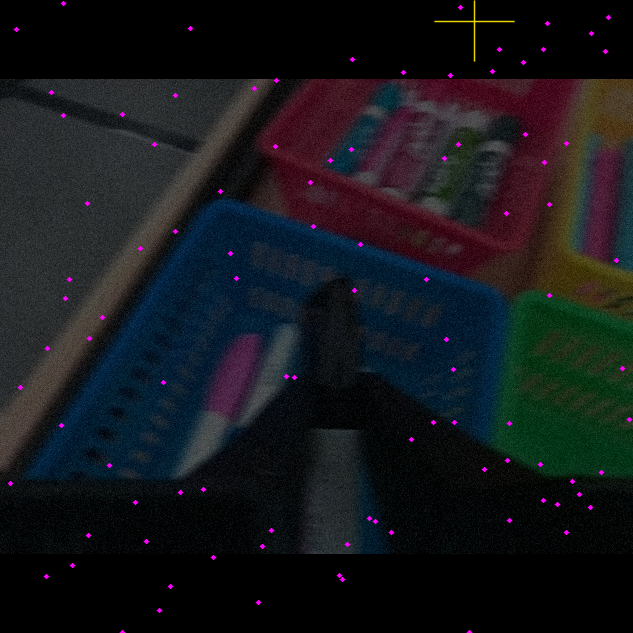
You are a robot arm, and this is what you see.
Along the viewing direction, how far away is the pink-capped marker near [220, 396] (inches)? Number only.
6.5
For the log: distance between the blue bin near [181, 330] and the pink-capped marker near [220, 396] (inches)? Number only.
1.2
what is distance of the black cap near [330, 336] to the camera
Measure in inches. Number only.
4.0
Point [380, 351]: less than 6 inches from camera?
No.
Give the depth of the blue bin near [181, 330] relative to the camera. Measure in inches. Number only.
6.0
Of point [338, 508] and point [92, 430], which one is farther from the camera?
point [92, 430]
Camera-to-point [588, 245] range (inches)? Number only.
8.2
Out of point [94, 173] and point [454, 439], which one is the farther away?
point [94, 173]
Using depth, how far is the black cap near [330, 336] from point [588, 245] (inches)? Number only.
6.7
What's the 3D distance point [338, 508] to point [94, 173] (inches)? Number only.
60.1
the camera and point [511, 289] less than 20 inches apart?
Yes.
